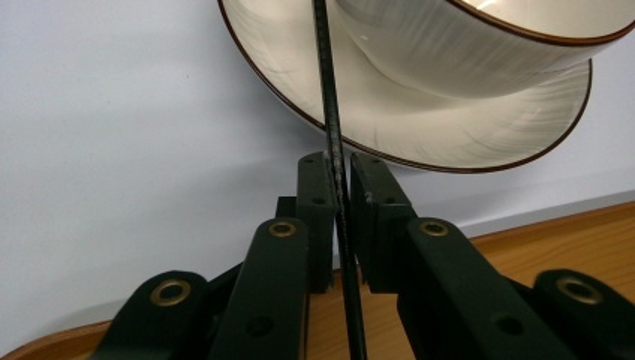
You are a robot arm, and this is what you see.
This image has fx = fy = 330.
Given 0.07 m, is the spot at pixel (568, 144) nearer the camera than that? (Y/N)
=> N
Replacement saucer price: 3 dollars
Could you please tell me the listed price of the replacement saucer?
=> 3 dollars
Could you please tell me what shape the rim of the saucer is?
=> Round, with a curved edge
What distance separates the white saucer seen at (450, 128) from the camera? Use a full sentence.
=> The distance between the lens and the white saucer seen at (450, 128) is 0.154 m.
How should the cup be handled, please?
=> Gently, keeping it upright
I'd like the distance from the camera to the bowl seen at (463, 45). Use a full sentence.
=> The bowl seen at (463, 45) sits 0.094 m from the camera.
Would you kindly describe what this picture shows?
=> A black robotic gripper holds a thin dark stick-like object above a white surface with a wooden edge, near a pale cup on a matching saucer with brown rims.
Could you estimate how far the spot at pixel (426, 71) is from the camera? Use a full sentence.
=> The spot at pixel (426, 71) lies at roughly 0.113 m from the camera.
